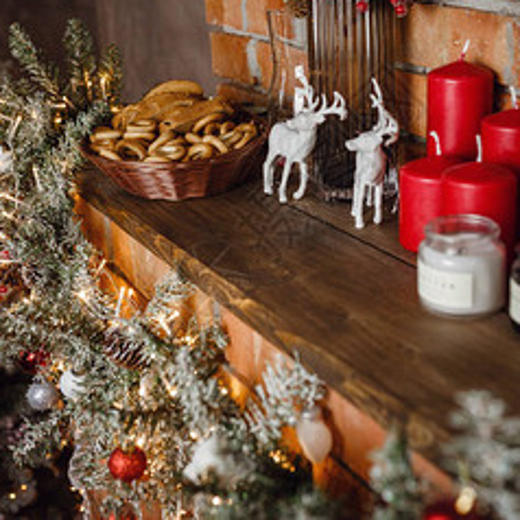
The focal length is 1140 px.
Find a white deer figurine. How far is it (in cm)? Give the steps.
Pixel: (372, 160)
Opposite edges: (361, 228), (379, 84)
Span in the image = sqrt((379 - 361)^2 + (228 - 84)^2) = 145 px
Actual span: about 12.2 cm
Depth = focal length * actual span / span in the image = 1140 * 12.2 / 145 = 95.9 cm
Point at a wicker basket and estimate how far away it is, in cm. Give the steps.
Pixel: (182, 173)
Opposite edges: (95, 164), (256, 167)
Span in the image = sqrt((256 - 95)^2 + (167 - 164)^2) = 161 px
Actual span: about 15.1 cm
Depth = focal length * actual span / span in the image = 1140 * 15.1 / 161 = 106.9 cm
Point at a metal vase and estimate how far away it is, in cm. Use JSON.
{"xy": [350, 77], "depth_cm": 100.0}
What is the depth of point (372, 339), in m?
0.800
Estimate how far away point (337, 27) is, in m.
0.986
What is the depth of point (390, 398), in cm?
73.7
